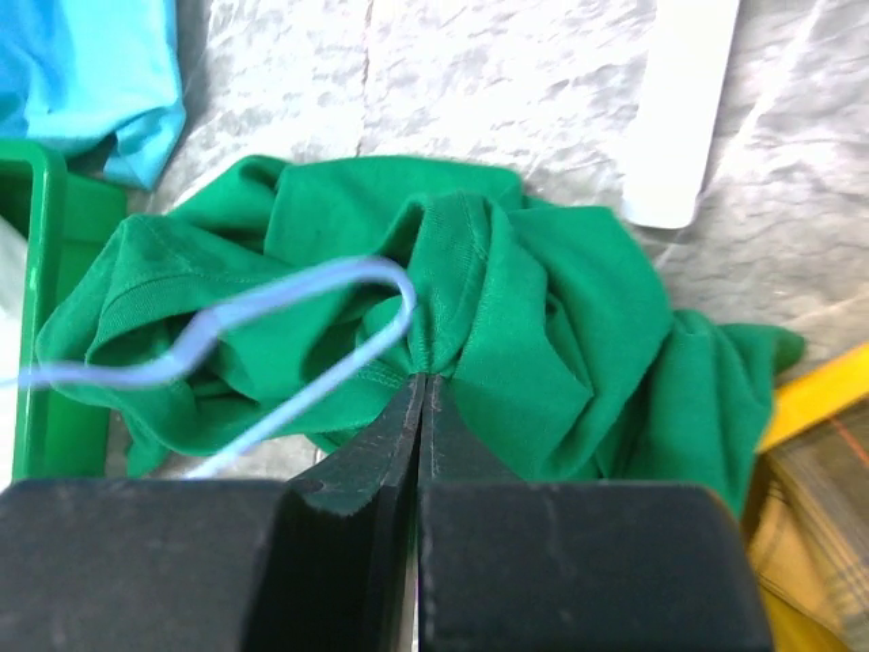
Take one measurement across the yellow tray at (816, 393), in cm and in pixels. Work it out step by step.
True size ≈ 1.5 cm
Edges: (802, 376), (825, 420)
Size in the image = √((825 - 802)² + (420 - 376)²) = 50 px
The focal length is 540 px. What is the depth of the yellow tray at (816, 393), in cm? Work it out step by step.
Depth = focal length × true size / size in the image = 540 × 1.5 / 50 = 16.2 cm
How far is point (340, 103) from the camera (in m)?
0.292
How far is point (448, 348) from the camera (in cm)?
15.2
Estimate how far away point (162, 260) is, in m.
0.229
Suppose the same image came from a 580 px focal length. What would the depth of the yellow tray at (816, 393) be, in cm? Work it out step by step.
Depth = focal length × true size / size in the image = 580 × 1.5 / 50 = 17.4 cm
